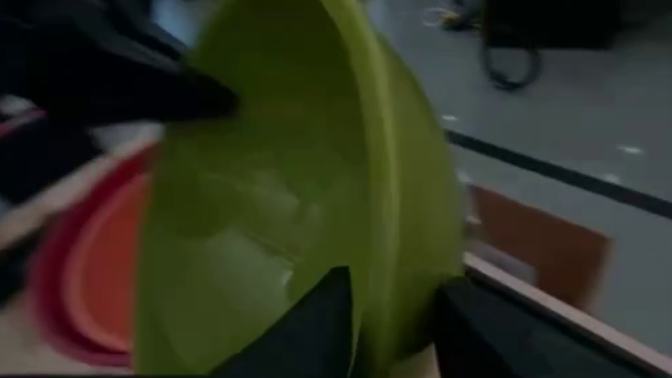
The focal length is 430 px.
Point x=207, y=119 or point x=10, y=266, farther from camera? Point x=10, y=266
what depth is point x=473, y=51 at 2.490 m
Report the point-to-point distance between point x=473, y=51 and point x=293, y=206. 2.553 m
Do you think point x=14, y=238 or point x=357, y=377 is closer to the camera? Point x=357, y=377
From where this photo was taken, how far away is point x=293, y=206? 0.201 m
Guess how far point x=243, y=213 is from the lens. 0.214 m
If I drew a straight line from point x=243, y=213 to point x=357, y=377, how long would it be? 0.144 m
